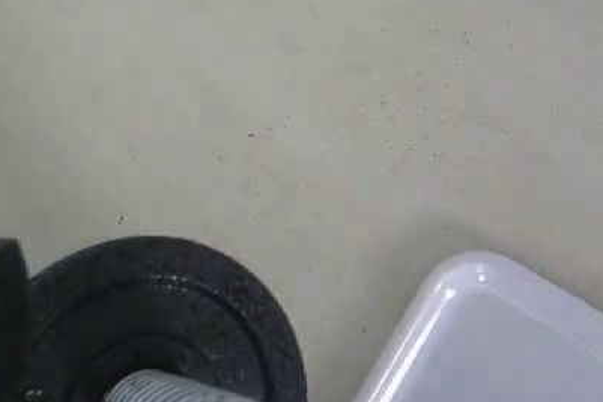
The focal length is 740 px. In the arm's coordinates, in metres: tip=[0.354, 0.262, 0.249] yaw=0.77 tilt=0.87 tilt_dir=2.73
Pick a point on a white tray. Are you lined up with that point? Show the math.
White tray: pixel (503, 384)
Where the gripper would land if it went straight down: (554, 389)
Error right in the image ≈ -0.023 m
Error up in the image ≈ 0.002 m
Image right, in the arm's axes = (cos(yaw), sin(yaw)) = (cos(0.77), sin(0.77)) = (0.718, 0.696)
Image up, in the arm's axes = (-sin(yaw), cos(yaw)) = (-0.696, 0.718)
Move = error right × image right + error up × image up = -0.023 × (0.718, 0.696) + 0.002 × (-0.696, 0.718) = (-0.018, -0.015) m
Goal = tip + move = (0.354, 0.262) + (-0.018, -0.015) = (0.336, 0.247) m
Length of the move = √((-0.018)² + (-0.015)²) = 0.023 m
Lined up (within 0.02 m)? 0.023 ≥ 0.02, so no
